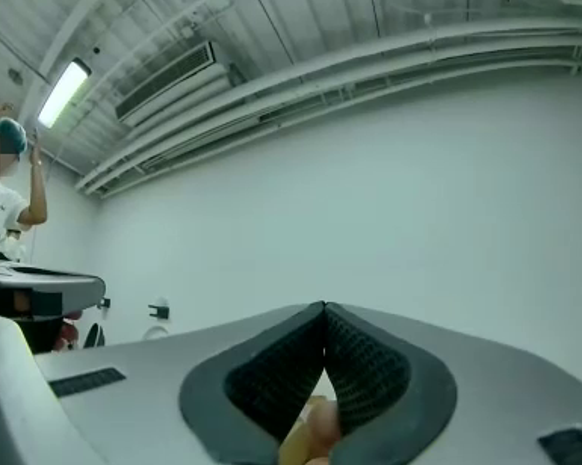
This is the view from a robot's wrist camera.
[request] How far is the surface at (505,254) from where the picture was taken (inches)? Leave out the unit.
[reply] 34.5
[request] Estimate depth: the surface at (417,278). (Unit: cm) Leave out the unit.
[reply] 107.2
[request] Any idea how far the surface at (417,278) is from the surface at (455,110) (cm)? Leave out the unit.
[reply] 120.3
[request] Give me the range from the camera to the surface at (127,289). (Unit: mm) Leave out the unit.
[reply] 2166
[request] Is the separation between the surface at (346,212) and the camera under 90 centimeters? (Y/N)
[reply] N.
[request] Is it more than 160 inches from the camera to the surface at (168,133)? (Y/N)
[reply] N.
